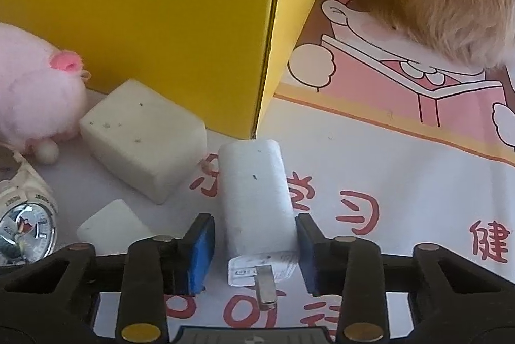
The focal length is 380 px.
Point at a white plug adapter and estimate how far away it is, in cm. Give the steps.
Location: (257, 200)
Opposite edges: (225, 227), (294, 220)
Apparent size = √((294 − 225)² + (227 − 220)²) = 69 px
Real size ≈ 2.3 cm
Distance = focal length × real size / apparent size = 380 × 2.3 / 69 = 12.7 cm
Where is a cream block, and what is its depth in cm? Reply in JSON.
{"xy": [143, 134], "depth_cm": 17.3}
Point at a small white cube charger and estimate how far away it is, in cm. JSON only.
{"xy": [114, 226], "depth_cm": 14.5}
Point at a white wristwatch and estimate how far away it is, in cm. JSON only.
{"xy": [10, 226], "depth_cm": 12.9}
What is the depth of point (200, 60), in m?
0.168
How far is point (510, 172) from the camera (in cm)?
21.2
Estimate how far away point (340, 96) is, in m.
0.239
